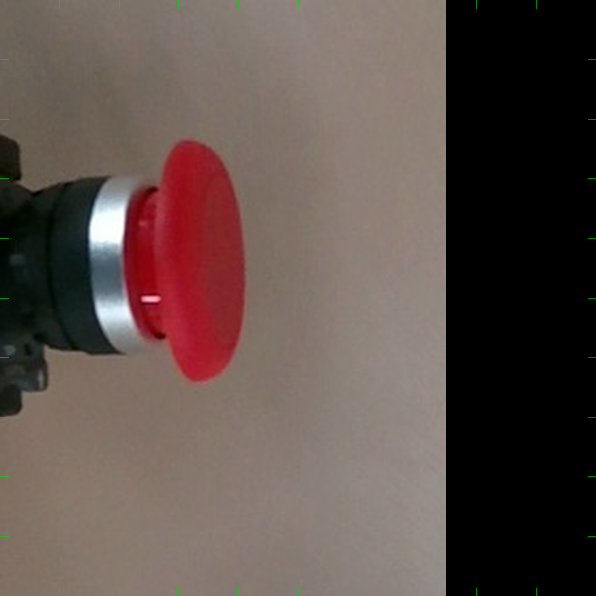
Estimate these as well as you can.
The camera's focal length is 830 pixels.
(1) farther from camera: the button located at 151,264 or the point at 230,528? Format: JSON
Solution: {"value": "point at 230,528"}
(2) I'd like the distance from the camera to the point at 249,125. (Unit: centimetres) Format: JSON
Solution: {"value_cm": 34.4}
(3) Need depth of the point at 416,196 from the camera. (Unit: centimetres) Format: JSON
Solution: {"value_cm": 32.9}
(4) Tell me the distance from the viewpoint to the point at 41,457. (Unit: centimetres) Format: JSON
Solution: {"value_cm": 35.6}
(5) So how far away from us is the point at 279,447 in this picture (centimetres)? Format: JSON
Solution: {"value_cm": 33.5}
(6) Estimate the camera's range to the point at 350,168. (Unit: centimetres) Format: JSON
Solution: {"value_cm": 33.5}
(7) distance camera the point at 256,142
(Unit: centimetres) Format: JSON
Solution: {"value_cm": 34.3}
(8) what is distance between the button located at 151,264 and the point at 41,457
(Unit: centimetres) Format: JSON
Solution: {"value_cm": 23.8}
